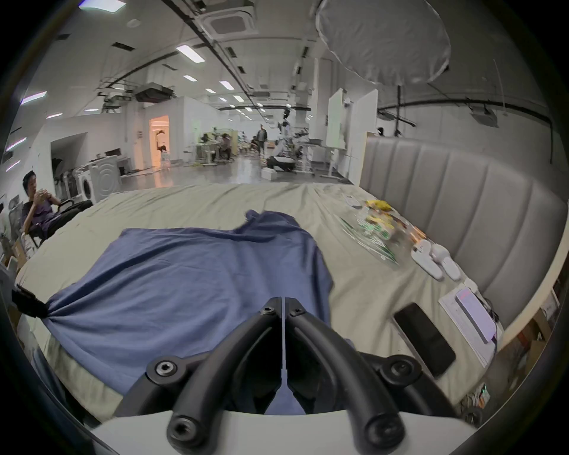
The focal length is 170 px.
**Question:** What's the range from the camera to pixel (179, 207)? Give it in centimeters. A rough figure will do. Tell me briefly.
**Answer:** Depth: 62 centimetres.

**Question:** Need the closer of pixel (271, 128) and pixel (207, 192) to the camera. Tell me briefly.
**Answer:** That's pixel (207, 192).

**Question:** how far away is pixel (332, 339) from the camera in this shot
Give it in centimeters. A rough figure will do. Tell me briefly.
**Answer:** Depth: 6 centimetres.

**Question:** How far away from the viewer does pixel (237, 197) sit? Give it in centimeters. A rough figure will do. Tell me briefly.
**Answer:** Depth: 74 centimetres.

**Question:** Which one is closer to the lens, pixel (278, 118) or pixel (322, 100), in this image? Tell me briefly.
**Answer:** The closer one is pixel (322, 100).

**Question:** How far is it from pixel (237, 197) over to pixel (179, 207)? Give it in centimeters. A rough figure will do. Tell me briefly.
**Answer:** Best guess: 27 centimetres.

